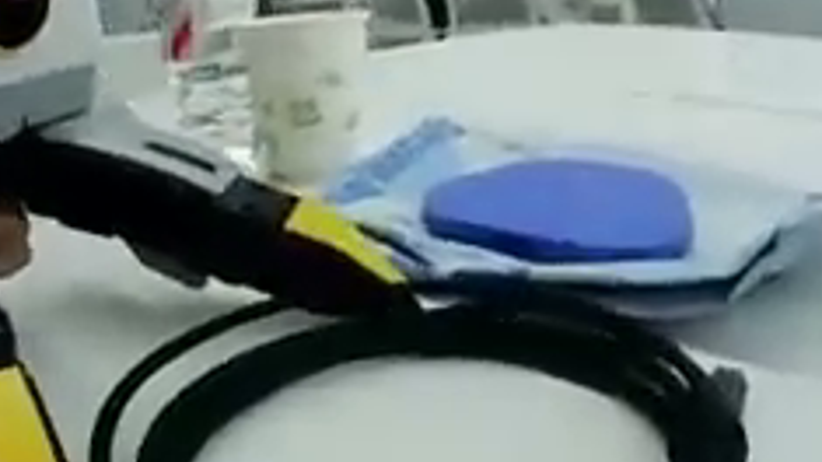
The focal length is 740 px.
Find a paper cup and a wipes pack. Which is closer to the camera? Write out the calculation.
Paper cup: pixel (309, 99), depth ≈ 35.8 cm
Wipes pack: pixel (564, 204), depth ≈ 26.8 cm
Compare the depths: 26.8 < 35.8
Answer: wipes pack
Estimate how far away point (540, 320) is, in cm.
19.3
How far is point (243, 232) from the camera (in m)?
0.216
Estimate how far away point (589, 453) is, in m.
0.153
